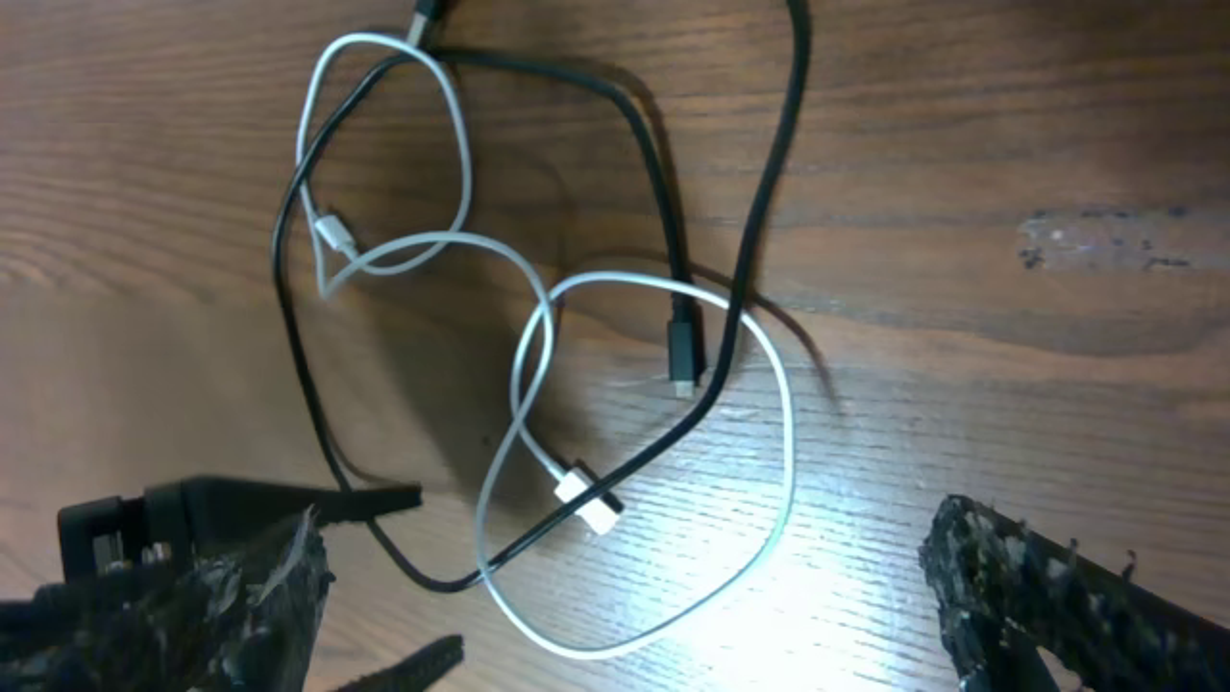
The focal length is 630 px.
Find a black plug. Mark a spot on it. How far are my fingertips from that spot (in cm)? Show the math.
Where the fingertips would meet: at (607, 572), depth ≈ 9.5 cm
Black plug: at (685, 339), depth ≈ 21.5 cm
Ahead = object depth - fingertip depth = 21.5 - 9.5 = 12.0 cm
Right of the fingertips ≈ 2.6 cm
Down from the fingertips ≈ -3.6 cm
Total distance = sqrt(ahead^2 + right^2 + down^2) = sqrt(12.0^2 + 2.6^2 + (-3.6)^2) = 12.8 cm
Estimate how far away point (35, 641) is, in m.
0.16
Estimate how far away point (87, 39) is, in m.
0.36
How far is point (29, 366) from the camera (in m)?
0.46
